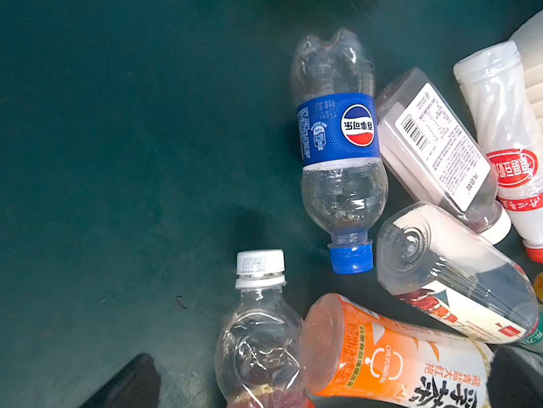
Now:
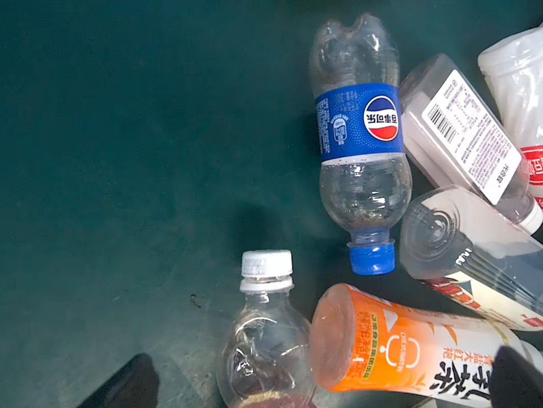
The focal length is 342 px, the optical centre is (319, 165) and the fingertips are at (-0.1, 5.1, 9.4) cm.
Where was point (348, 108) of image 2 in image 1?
[327, 116]
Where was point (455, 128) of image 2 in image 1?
[427, 137]
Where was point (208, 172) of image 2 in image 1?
[194, 178]
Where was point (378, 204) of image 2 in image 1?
[356, 205]
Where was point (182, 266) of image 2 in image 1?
[168, 269]
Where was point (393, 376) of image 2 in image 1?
[376, 386]
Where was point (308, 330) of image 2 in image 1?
[301, 328]
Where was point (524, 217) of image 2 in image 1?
[493, 223]
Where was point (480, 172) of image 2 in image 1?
[450, 179]
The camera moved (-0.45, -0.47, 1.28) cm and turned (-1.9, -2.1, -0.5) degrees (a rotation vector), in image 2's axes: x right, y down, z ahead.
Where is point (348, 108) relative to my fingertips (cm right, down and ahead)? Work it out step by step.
Match in image 1: (327, 116)
Lens distortion: small
Corrected for the turn = (327, 116) rotated by (1.9, 2.1, 0.5) degrees = (340, 104)
Parallax in x = 340 - 348 = -8 px, too small to triangulate
Depth by eye: about 21.4 cm
Right of the camera: about 1.9 cm
Down from the camera: about -3.3 cm
Offset = (right, down, depth) - fingertips = (1.9, -3.3, 21.4) - (-0.1, 5.1, 9.4) = (2.0, -8.4, 12.0) cm
Between the fingers? no
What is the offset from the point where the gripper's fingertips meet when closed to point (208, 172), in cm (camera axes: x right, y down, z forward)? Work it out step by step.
Match in image 1: (194, 178)
Lens distortion: small
Corrected for the turn = (194, 178) rotated by (1.9, 2.1, 0.5) degrees = (208, 166)
Parallax in y = 166 - 172 = -6 px, too small to triangulate
Depth by eye: about 22.5 cm
Right of the camera = (x - centre x) * depth / focal length = (208 - 319) * 22.5 / 342 = -7.3 cm
Down from the camera = (y - centre y) * depth / focal length = (172 - 165) * 22.5 / 342 = 0.5 cm
Offset = (right, down, depth) - fingertips = (-7.3, 0.5, 22.5) - (-0.1, 5.1, 9.4) = (-7.2, -4.6, 13.1) cm
Between the fingers? no
